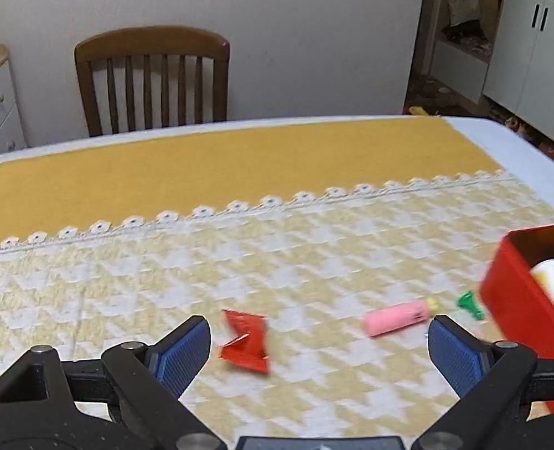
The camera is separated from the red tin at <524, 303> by 0.265 m.
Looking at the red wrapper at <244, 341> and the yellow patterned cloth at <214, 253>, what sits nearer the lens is the red wrapper.
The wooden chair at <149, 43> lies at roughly 0.981 m from the camera.
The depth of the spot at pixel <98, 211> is 0.402 m.
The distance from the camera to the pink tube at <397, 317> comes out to 0.294 m.
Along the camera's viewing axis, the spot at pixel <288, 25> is 1.128 m out.
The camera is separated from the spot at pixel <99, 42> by 0.958 m.
